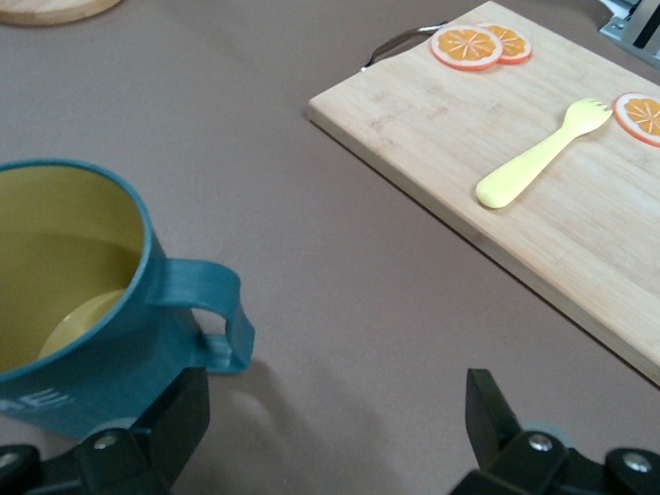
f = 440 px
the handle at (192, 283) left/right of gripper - Left
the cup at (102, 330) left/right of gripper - Left
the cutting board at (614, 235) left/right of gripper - Right
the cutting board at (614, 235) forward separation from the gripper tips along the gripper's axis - 4 in
